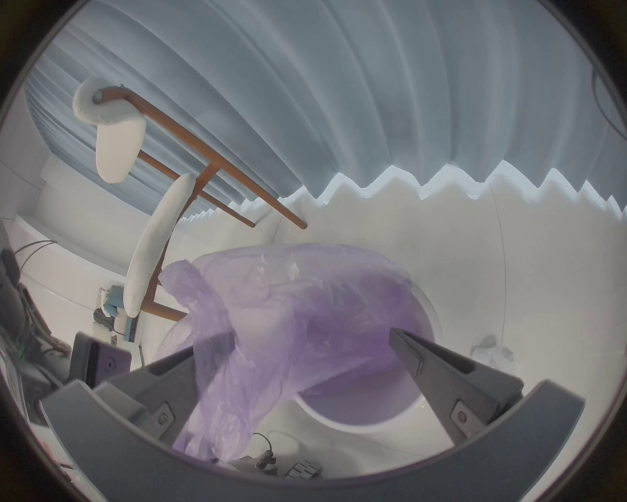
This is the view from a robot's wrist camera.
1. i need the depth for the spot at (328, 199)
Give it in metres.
0.645 m
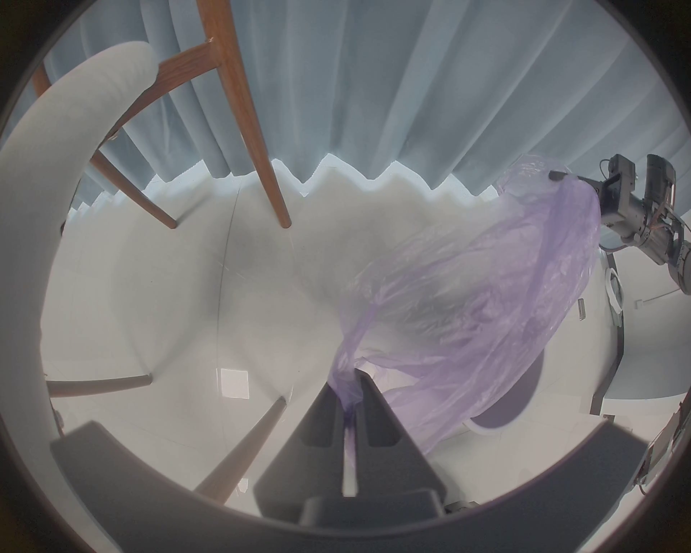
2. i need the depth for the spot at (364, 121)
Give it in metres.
0.346 m
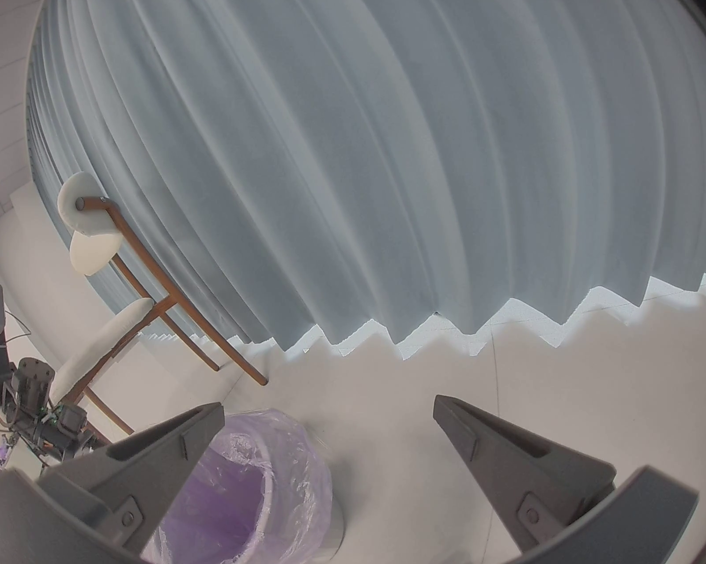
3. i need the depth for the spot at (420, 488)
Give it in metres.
0.283 m
